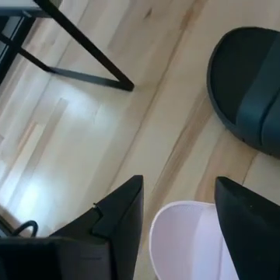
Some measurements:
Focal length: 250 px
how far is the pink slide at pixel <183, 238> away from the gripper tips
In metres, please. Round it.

~0.14m

